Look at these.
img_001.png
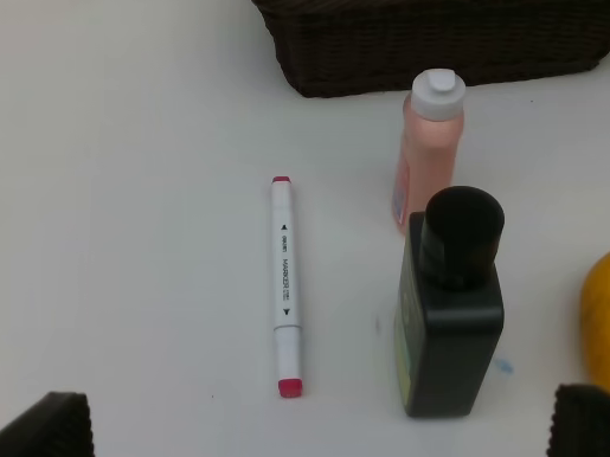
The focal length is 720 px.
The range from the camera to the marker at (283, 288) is 41.4 cm.
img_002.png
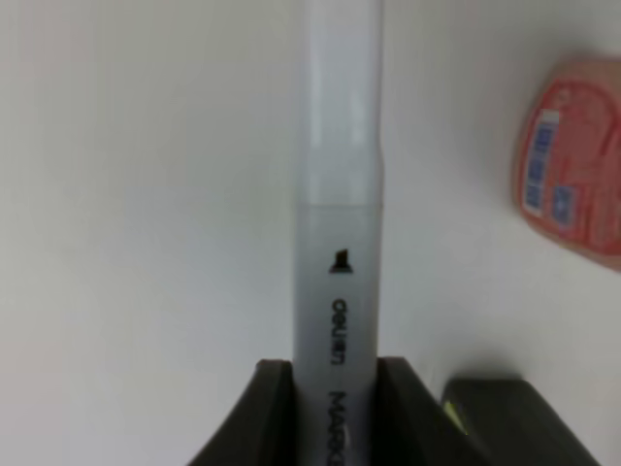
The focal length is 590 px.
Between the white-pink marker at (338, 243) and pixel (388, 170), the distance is 9.4 cm.
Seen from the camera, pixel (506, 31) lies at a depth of 17.1 cm.
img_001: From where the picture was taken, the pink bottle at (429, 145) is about 38.8 cm away.
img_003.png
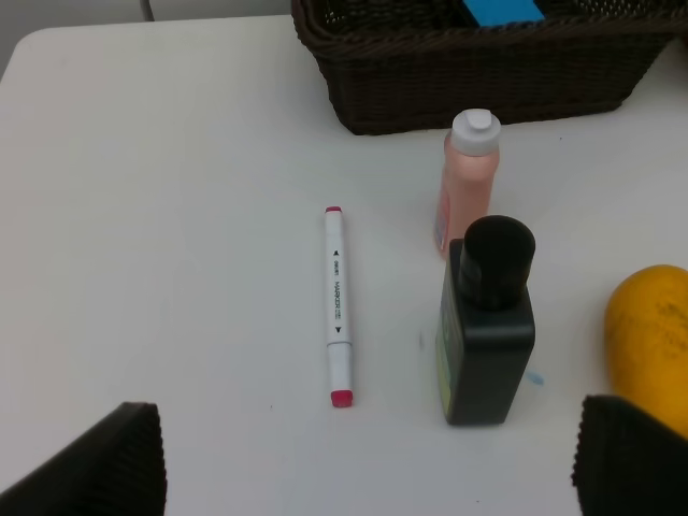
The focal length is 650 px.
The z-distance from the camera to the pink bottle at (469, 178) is 38.8 cm.
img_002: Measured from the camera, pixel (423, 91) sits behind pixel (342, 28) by 9.1 cm.
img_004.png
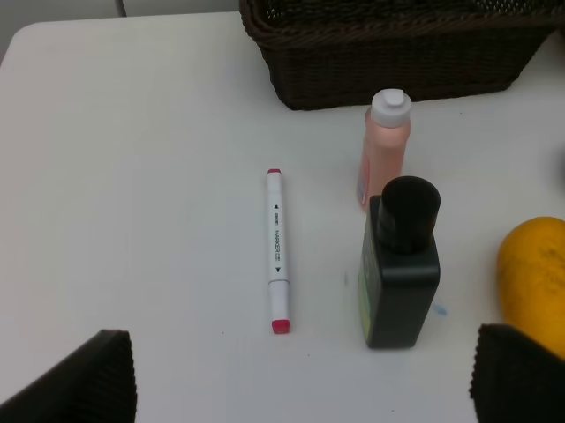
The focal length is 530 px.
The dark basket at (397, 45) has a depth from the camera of 46.2 cm.
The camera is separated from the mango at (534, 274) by 35.4 cm.
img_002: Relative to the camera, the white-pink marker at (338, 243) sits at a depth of 9.2 cm.
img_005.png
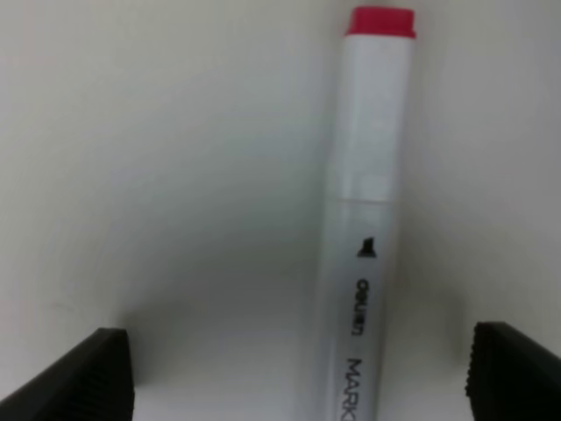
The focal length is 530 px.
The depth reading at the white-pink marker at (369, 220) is 10.4 cm.
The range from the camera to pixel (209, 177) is 11.6 cm.
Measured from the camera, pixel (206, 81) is 11.1 cm away.
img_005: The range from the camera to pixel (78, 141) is 11.3 cm.
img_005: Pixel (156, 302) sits 12.3 cm from the camera.
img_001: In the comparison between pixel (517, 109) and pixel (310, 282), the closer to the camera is pixel (310, 282).
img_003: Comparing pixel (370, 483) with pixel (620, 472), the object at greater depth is pixel (370, 483).
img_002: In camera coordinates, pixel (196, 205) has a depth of 17.8 cm.
